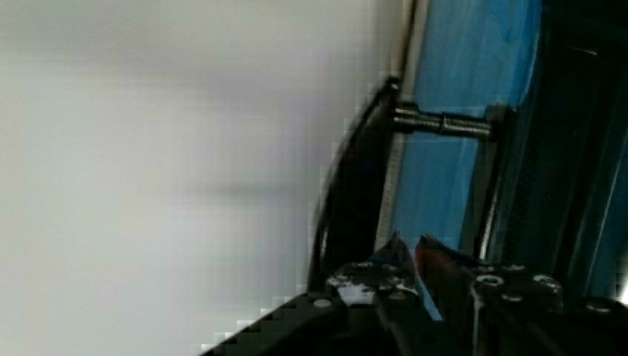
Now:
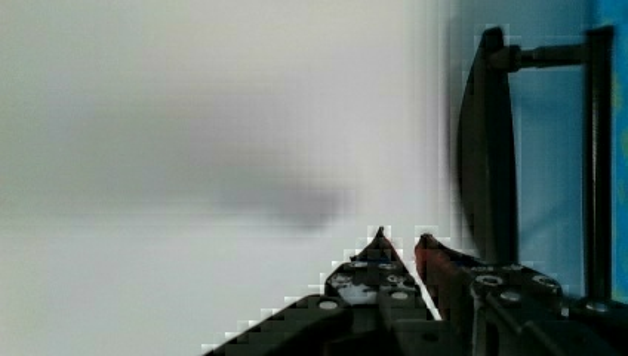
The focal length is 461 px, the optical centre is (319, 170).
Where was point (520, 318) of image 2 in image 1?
on the gripper
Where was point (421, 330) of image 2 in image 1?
on the gripper
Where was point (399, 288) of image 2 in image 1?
on the gripper
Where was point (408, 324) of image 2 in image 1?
on the gripper
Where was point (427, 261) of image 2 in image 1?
on the gripper
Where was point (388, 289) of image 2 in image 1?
on the gripper
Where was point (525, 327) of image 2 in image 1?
on the gripper
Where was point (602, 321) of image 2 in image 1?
on the gripper
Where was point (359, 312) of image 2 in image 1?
on the gripper
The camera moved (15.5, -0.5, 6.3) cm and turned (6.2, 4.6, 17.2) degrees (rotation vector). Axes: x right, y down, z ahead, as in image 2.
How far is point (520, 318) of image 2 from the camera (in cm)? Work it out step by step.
Match in image 1: it moves with the camera, so can't triangulate
Depth by eye ≈ 9.7 cm
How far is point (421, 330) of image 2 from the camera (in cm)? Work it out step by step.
Match in image 1: it moves with the camera, so can't triangulate
Depth by eye ≈ 8.8 cm
